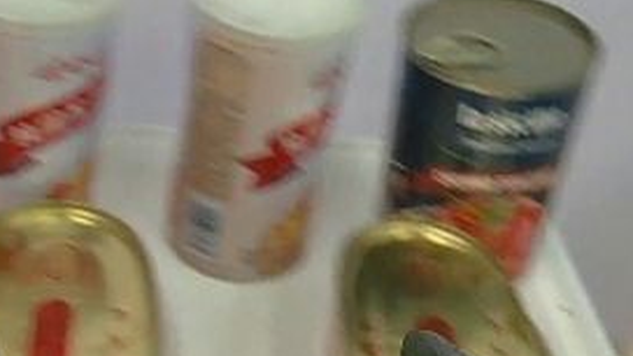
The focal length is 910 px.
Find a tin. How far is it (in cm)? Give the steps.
Location: (499, 63)
Edges: (401, 95), (565, 150)
Apparent size = sqrt((565 - 401)**2 + (150 - 95)**2) = 173 px
Physical size ~ 6.6 cm
Depth = focal length * physical size / apparent size = 910 * 6.6 / 173 = 34.7 cm
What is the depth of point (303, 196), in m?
0.369
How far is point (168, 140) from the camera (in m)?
0.453
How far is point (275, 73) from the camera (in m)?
0.322
